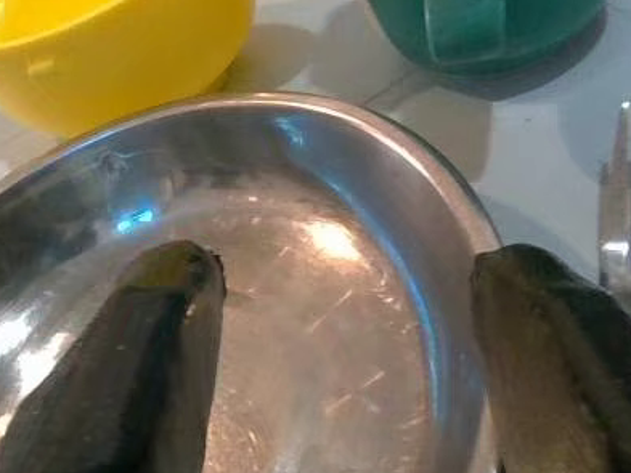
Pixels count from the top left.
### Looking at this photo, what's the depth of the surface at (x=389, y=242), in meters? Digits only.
0.159

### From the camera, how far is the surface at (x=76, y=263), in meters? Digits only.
0.197

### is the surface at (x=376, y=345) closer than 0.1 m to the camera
No.

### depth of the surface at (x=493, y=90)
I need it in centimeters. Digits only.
18.9

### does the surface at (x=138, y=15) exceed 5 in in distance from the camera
Yes.

